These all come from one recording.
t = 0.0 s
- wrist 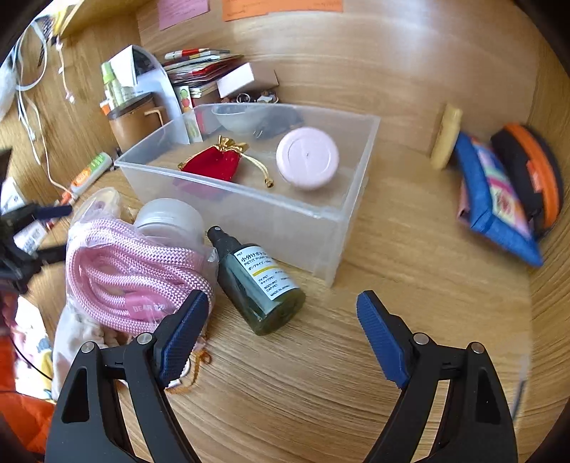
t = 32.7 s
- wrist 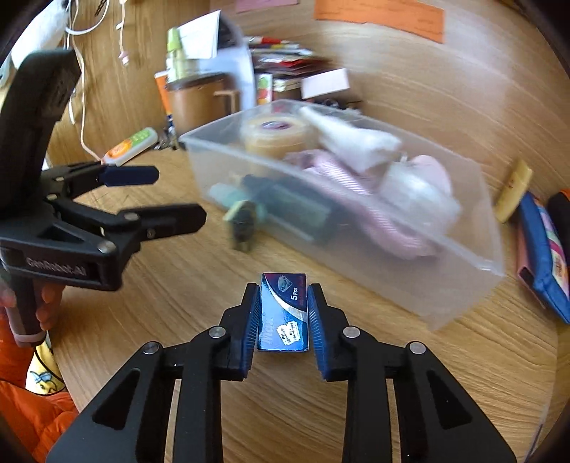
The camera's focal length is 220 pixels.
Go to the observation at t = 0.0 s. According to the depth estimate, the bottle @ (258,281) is 12.8 centimeters from the camera.
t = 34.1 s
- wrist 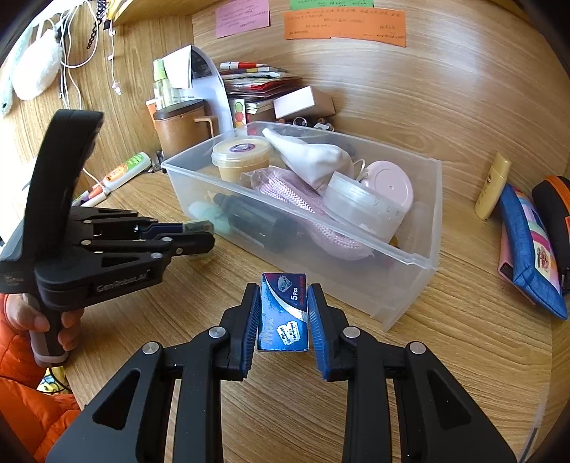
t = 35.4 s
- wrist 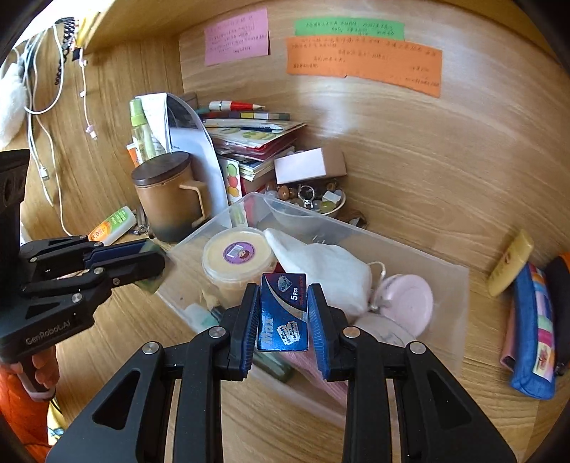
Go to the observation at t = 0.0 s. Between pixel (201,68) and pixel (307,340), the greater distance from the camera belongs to pixel (201,68).
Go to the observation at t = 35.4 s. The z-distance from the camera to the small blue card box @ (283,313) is 11.4 centimeters.
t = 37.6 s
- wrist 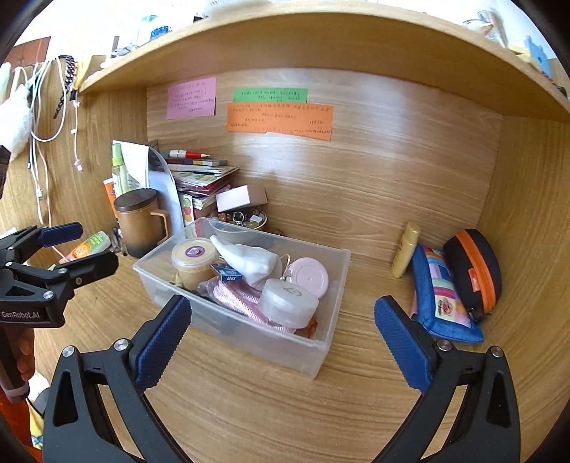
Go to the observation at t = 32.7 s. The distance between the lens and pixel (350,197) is 10.7 centimeters.
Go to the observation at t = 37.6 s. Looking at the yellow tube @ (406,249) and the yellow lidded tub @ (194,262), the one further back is the yellow tube.
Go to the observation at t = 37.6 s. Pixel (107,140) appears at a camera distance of 35.4 centimeters.
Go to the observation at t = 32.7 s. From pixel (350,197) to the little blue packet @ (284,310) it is 7.0 centimeters.
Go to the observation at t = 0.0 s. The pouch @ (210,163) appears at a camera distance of 25.5 centimeters.
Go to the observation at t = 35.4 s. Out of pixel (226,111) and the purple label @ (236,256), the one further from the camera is pixel (226,111).
